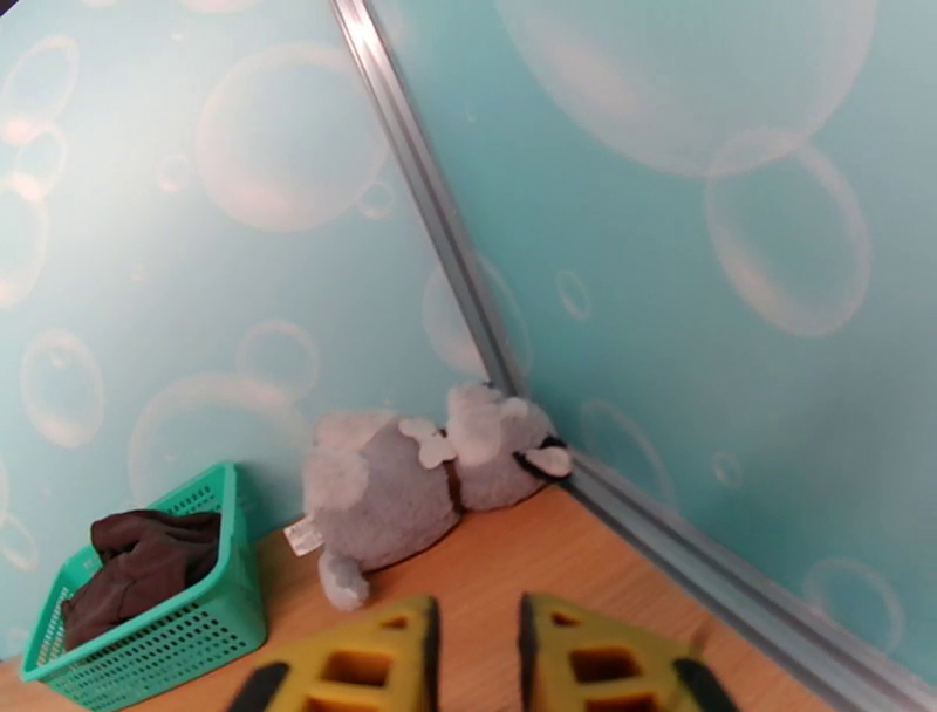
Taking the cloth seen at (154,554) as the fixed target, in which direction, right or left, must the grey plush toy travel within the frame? Left.
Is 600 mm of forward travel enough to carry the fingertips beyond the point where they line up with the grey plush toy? Yes.
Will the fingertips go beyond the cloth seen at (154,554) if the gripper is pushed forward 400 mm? Yes.
